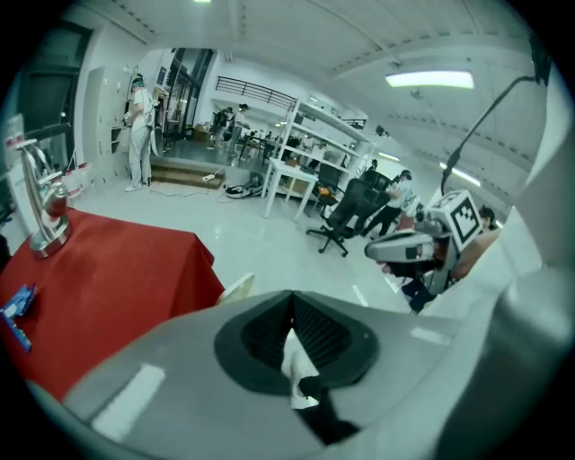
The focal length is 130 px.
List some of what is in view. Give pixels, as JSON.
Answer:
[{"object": "wrapper", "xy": [18, 309]}]

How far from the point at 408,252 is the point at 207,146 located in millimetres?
5541

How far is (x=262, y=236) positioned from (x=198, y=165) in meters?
2.10

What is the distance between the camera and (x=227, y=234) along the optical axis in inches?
56.50

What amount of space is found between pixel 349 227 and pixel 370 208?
0.33m

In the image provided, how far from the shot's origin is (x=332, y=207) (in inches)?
68.88

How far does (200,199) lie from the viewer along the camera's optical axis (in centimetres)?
179.4

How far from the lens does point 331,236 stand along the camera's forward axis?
1871 millimetres

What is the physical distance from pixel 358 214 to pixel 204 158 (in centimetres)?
330.3

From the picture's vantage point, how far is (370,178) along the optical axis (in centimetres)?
115.2

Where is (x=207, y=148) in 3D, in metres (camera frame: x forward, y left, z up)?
(3.652, 2.602, 2.420)

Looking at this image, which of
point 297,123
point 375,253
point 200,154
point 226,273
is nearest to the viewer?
point 375,253

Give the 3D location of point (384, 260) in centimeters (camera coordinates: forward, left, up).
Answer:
(18.3, -15.1, -5.8)

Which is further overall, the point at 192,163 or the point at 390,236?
the point at 192,163

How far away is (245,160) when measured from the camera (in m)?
3.53

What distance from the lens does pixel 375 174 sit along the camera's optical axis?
1.12 m

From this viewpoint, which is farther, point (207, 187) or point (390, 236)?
point (207, 187)

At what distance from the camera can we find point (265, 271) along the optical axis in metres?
1.21
